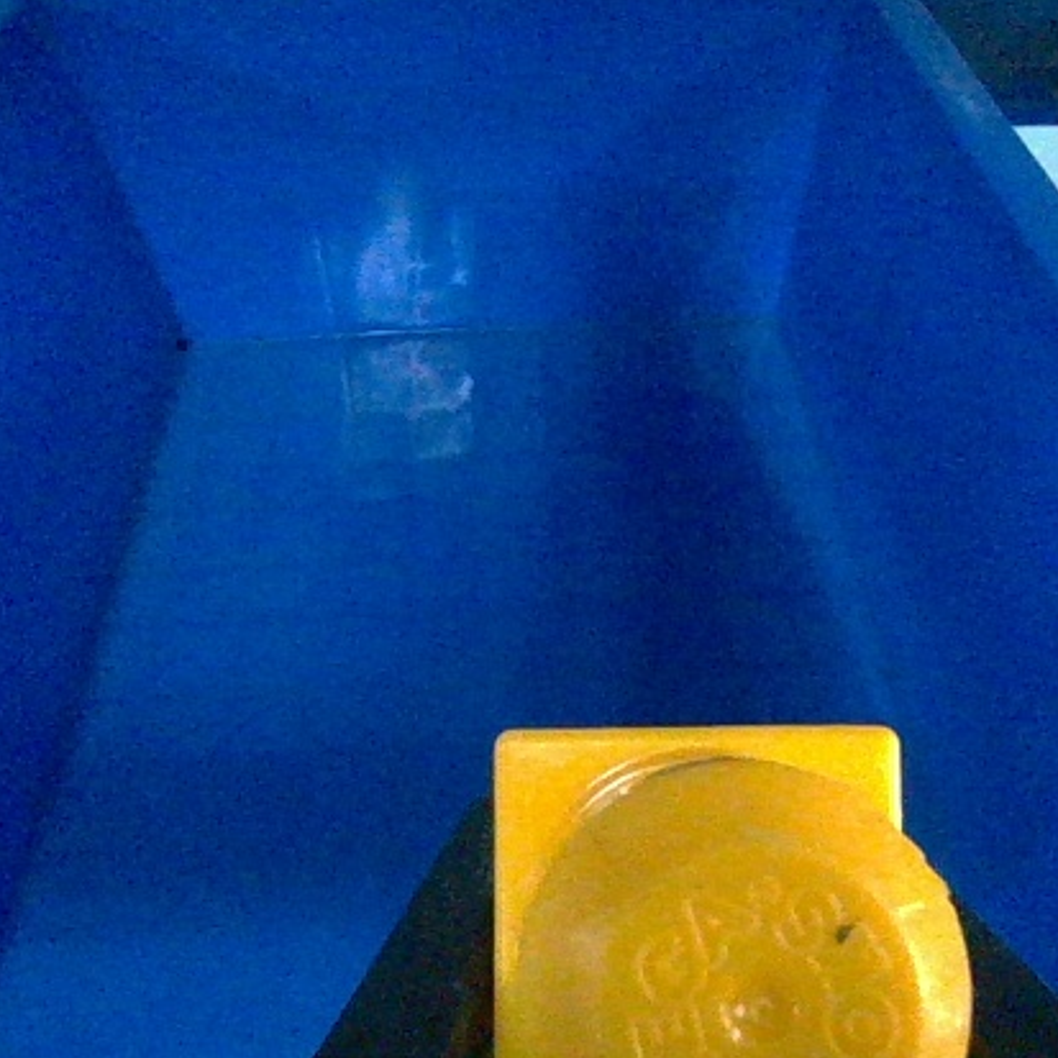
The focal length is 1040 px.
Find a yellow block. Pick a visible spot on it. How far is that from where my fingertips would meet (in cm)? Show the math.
Where the fingertips would meet: pixel (662, 844), depth ≈ 10.0 cm
Yellow block: pixel (731, 974), depth ≈ 6.3 cm
Ahead = object depth - fingertip depth = 6.3 - 10.0 = -3.7 cm
Right of the fingertips ≈ 0.1 cm
Down from the fingertips ≈ 0.0 cm
Straight-line distance = sqrt(ahead^2 + right^2 + down^2) = sqrt((-3.7)^2 + 0.1^2 + 0.0^2) = 3.7 cm
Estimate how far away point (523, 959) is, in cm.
6.6
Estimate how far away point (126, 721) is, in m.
0.374
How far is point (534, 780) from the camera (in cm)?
7.6
